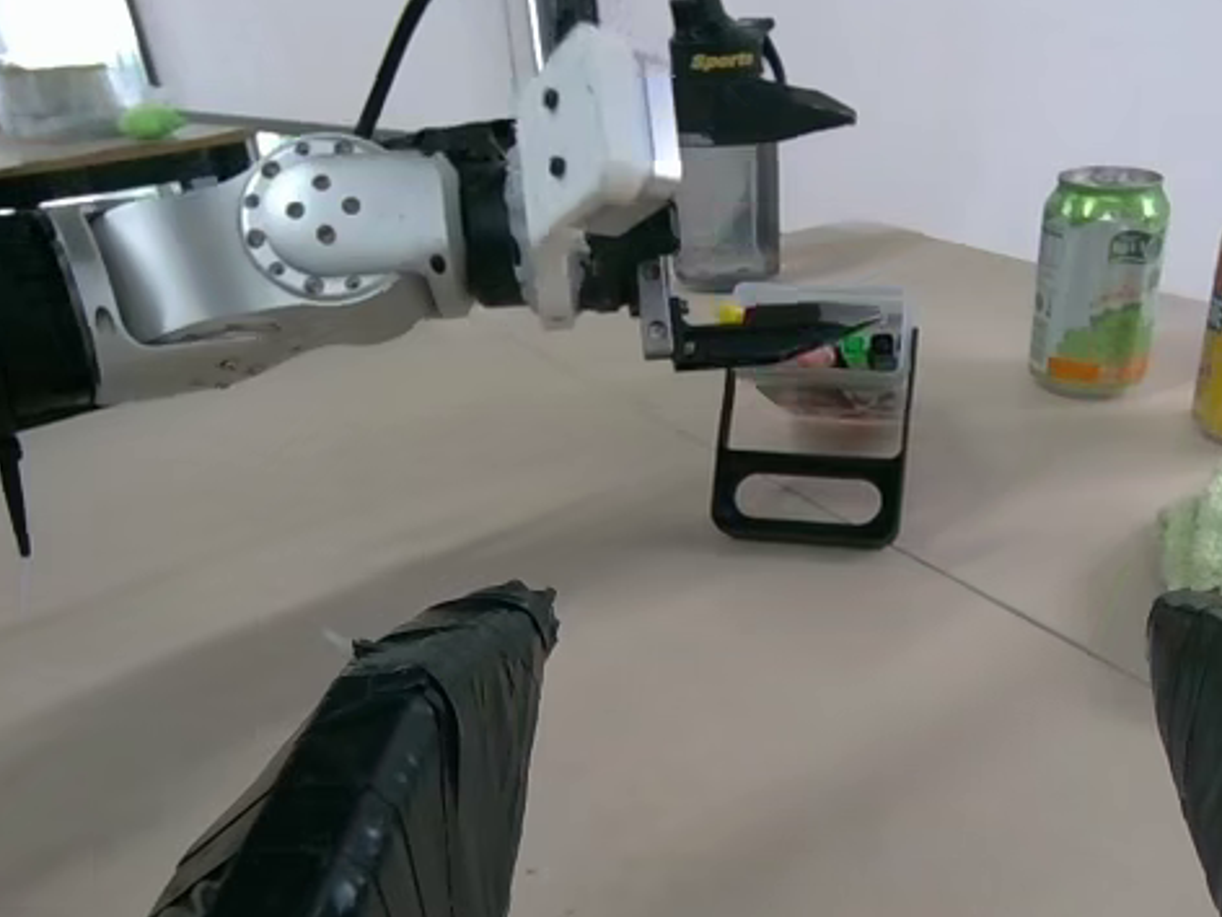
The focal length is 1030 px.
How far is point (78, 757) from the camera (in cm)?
31.6
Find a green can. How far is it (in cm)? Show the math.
Position in the image: (1104, 211)
Edges: (1081, 393), (1112, 168)
Apparent size = sqrt((1112 - 1081)**2 + (393 - 168)**2) = 227 px
Physical size ~ 11.1 cm
Depth = focal length * physical size / apparent size = 1030 * 11.1 / 227 = 50.4 cm
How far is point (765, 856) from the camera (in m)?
0.271
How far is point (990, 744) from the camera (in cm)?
30.7
